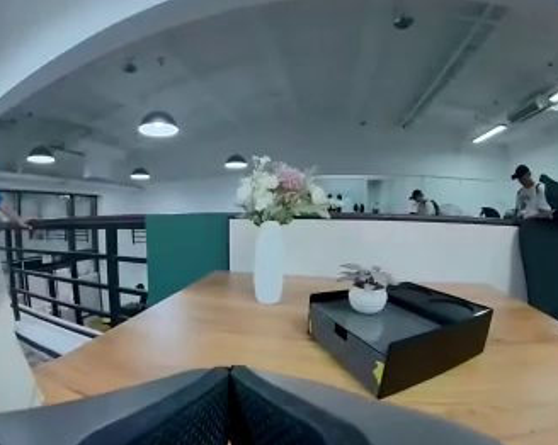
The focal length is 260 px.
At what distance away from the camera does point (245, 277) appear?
86.0 centimetres

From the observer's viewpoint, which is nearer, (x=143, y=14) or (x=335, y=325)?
(x=335, y=325)

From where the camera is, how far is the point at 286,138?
5446 millimetres

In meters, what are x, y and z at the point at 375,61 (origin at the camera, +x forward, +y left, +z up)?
(3.497, -1.473, 2.347)

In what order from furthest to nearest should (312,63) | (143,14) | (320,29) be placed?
1. (312,63)
2. (320,29)
3. (143,14)

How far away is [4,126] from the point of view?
2.92 m

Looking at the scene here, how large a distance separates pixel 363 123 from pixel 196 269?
5.17 metres

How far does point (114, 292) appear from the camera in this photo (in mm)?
1212

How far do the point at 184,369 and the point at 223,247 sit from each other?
0.69 meters

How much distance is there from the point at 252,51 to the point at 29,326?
407.1cm

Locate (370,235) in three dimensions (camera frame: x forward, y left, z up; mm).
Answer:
(880, -311, -41)

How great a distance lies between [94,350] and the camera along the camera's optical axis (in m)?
0.32

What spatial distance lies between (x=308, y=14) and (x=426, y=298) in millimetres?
3401

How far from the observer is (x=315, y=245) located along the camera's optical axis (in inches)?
35.84

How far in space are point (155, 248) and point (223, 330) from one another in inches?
29.82

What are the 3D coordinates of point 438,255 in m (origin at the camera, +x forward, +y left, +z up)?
(0.844, -0.551, -0.106)

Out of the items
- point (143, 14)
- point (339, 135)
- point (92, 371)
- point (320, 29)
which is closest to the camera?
point (92, 371)

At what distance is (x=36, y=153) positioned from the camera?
325.6cm

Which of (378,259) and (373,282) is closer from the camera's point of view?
(373,282)

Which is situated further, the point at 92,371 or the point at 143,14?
the point at 143,14

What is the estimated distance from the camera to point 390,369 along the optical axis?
0.923 ft

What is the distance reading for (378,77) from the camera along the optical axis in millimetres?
3848

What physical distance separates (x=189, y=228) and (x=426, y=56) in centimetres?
413.1
